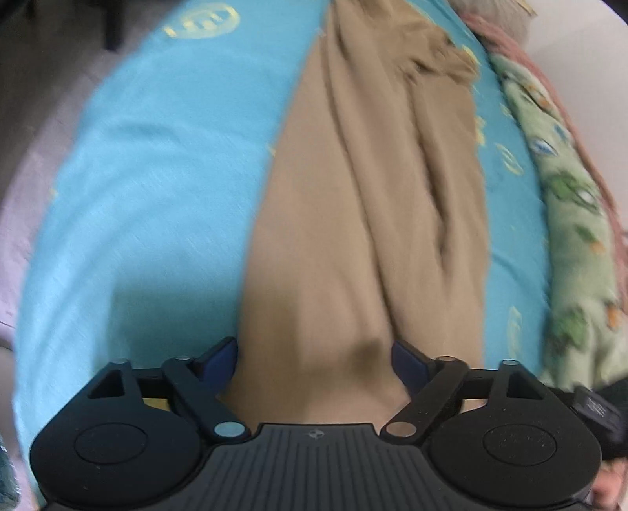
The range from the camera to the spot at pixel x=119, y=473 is 37 mm.
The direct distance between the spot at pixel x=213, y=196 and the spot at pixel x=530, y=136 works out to 775 mm.
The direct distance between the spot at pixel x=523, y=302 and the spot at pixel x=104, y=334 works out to 526 mm.
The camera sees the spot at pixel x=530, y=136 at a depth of 542 mm.
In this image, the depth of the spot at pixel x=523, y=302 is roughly 387 mm.
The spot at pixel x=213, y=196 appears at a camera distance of 192 mm.
